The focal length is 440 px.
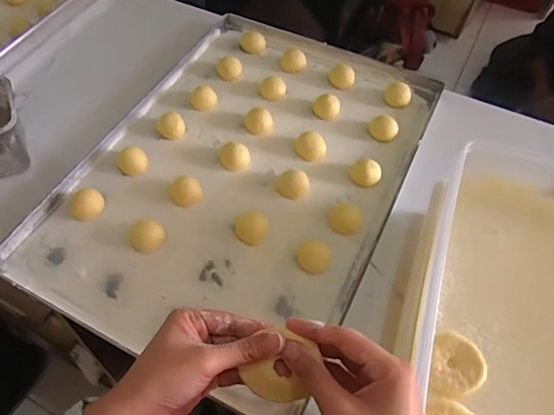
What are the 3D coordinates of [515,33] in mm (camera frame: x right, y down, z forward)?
(1089, -794, 2242)

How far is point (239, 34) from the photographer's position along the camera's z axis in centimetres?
82.9

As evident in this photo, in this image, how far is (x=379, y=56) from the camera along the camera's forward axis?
180.5 cm

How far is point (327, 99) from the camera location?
70.3cm

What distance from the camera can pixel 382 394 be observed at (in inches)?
10.67

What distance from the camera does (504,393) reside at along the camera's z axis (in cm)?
41.8

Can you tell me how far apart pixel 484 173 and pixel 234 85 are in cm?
40.4

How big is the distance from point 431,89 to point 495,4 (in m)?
1.962

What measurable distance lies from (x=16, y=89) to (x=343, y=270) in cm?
57.6

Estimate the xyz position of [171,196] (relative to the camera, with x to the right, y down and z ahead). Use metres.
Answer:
(-0.143, -0.014, 0.579)

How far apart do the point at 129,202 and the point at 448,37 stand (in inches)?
82.13

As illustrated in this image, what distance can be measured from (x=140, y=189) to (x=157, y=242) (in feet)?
0.312

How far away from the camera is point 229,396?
440 millimetres

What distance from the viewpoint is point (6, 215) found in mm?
578

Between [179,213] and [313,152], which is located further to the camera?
[313,152]

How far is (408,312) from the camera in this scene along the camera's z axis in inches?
18.18

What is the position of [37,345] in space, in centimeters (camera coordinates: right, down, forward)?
(-62.3, 35.9, 105.4)

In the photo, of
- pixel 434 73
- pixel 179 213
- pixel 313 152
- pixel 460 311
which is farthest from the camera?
pixel 434 73

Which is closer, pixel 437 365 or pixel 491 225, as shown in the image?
pixel 437 365

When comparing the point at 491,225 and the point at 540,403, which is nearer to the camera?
the point at 540,403

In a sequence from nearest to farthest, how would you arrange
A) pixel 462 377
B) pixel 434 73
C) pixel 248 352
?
pixel 248 352 < pixel 462 377 < pixel 434 73

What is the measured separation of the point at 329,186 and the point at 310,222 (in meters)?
0.075

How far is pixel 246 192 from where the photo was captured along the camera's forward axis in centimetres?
61.0
